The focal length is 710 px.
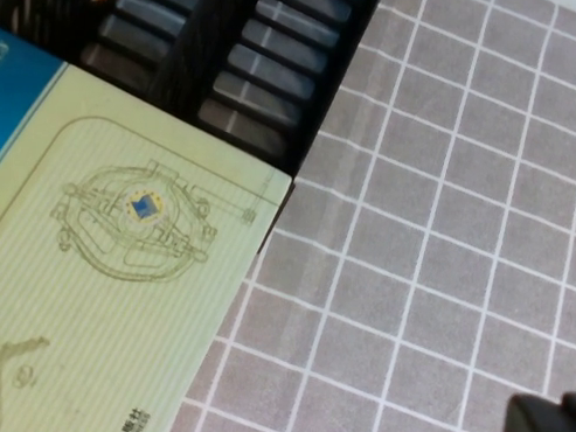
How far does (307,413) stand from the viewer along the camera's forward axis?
0.386 metres

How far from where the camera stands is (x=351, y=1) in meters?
0.503

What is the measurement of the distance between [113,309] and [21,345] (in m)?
0.035

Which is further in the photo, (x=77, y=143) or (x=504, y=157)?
(x=504, y=157)

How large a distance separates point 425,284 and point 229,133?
0.500ft

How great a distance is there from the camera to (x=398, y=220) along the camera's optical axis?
44.7 centimetres

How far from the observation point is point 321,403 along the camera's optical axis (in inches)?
15.35

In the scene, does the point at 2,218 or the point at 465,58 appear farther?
the point at 465,58

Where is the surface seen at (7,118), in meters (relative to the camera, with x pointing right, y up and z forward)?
(-0.114, 0.040, 0.291)

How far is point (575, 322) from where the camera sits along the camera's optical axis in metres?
0.447

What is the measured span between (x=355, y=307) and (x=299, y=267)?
4.1cm

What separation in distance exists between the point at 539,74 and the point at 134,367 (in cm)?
38.1

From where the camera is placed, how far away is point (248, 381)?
385 millimetres

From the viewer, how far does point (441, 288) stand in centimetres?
43.5

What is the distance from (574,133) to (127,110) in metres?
0.335

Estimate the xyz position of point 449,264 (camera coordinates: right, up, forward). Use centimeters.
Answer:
(10.0, -3.0, 44.3)

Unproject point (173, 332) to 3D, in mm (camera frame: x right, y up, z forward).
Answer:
(-44, -45, 272)

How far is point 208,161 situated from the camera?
303mm

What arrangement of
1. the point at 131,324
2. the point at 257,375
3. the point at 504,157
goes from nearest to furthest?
the point at 131,324 < the point at 257,375 < the point at 504,157

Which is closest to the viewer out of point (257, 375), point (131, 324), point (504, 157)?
point (131, 324)

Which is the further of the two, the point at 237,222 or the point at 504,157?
the point at 504,157

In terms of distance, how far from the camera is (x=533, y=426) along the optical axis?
101 mm

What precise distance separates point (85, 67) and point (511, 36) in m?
0.300
